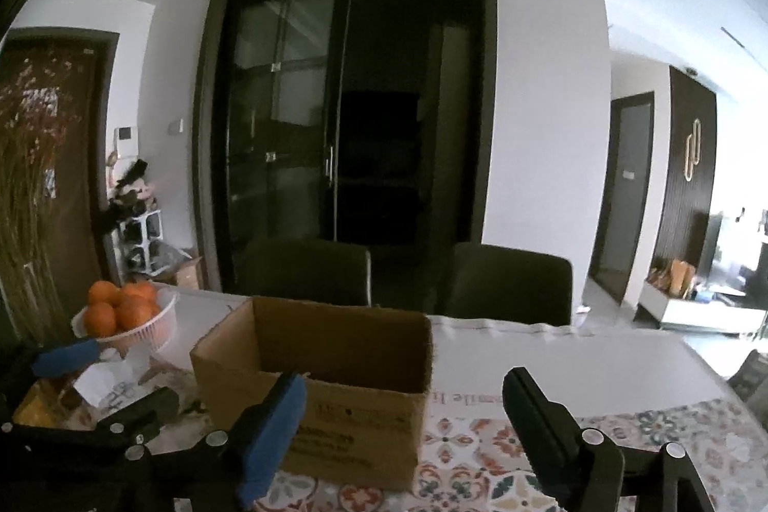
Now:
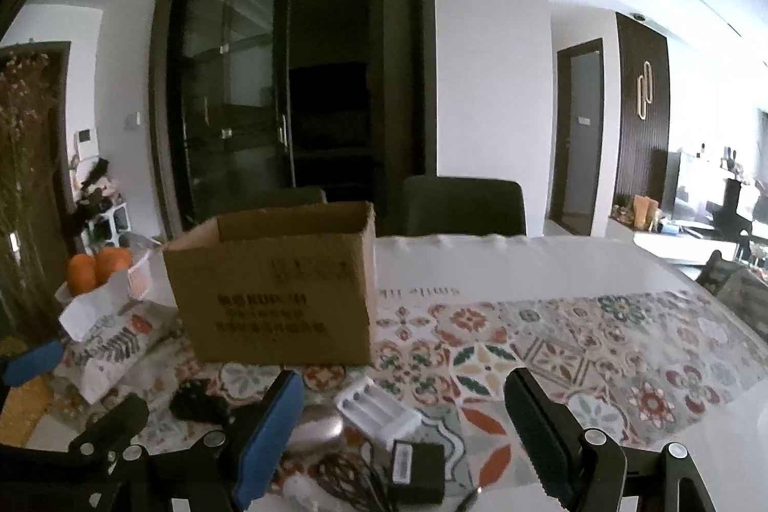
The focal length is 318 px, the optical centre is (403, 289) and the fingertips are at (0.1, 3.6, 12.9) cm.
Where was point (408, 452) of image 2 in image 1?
out of view
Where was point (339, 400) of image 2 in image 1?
out of view
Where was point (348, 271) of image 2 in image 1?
[404, 427]
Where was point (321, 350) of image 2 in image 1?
[361, 477]
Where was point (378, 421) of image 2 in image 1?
out of view
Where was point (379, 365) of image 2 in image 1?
[418, 492]
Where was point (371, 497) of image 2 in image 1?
out of view
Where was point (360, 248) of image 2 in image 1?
[422, 407]
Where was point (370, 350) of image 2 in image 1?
[412, 482]
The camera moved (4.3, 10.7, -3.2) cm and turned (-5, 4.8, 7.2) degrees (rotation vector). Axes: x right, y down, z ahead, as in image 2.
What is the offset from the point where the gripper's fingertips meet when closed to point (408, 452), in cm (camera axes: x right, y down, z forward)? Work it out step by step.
Match in image 1: out of view, so can't triangulate
Depth by eye ≈ 21.6 cm
Right of the camera ≈ 0.4 cm
Down from the camera ≈ 12.3 cm
Offset = (right, down, depth) - fingertips = (0.4, 12.3, 21.6) - (0.1, 3.6, 12.9) = (0.3, 8.7, 8.7) cm
Would closing now pinch that exact spot? no
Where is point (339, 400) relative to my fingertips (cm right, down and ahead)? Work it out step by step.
Match in image 1: out of view, so can't triangulate
Depth by eye ≈ 28.0 cm
Right of the camera ≈ -6.0 cm
Down from the camera ≈ 10.4 cm
Offset = (right, down, depth) - fingertips = (-6.0, 10.4, 28.0) - (0.1, 3.6, 12.9) = (-6.1, 6.8, 15.1) cm
Would closing now pinch that exact spot? no
